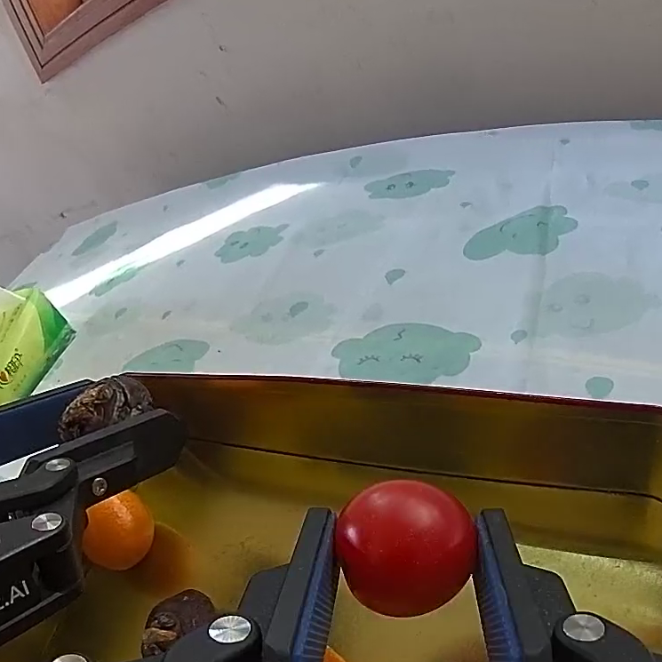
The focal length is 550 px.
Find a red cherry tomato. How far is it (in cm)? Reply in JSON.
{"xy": [404, 560], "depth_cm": 10.3}
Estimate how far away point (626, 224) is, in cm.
27.6
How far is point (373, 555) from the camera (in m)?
0.104
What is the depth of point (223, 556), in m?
0.202
